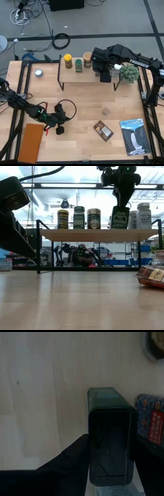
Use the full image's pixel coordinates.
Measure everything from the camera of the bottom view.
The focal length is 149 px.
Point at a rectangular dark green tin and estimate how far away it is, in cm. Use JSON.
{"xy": [110, 429], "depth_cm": 8.9}
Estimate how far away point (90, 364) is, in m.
0.169
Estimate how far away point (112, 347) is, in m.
0.170
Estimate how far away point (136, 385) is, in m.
0.185
